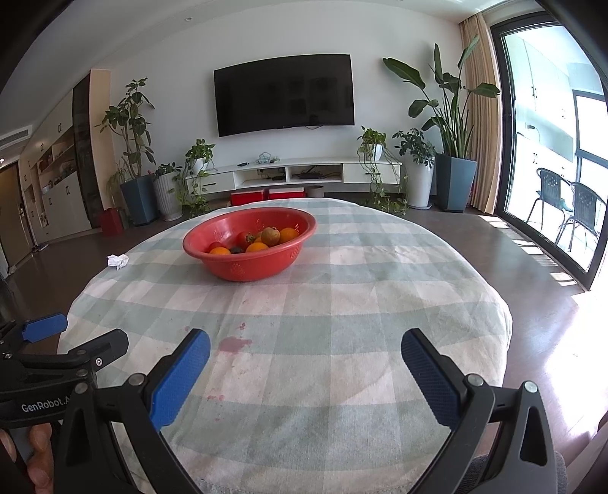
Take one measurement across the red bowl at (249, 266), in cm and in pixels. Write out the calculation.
True span ≈ 15.6 cm
Edge pixels: (197, 259), (316, 226)
Span in the image = √((316 - 197)² + (259 - 226)²) = 123 px
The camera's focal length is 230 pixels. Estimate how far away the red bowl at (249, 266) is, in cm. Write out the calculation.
Depth = focal length × true span / span in the image = 230 × 15.6 / 123 = 29.2 cm
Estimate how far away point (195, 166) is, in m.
1.953
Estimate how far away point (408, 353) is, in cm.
9.7
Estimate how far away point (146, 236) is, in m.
1.884
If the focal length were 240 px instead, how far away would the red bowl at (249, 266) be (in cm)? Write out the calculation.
Depth = focal length × true span / span in the image = 240 × 15.6 / 123 = 30.4 cm
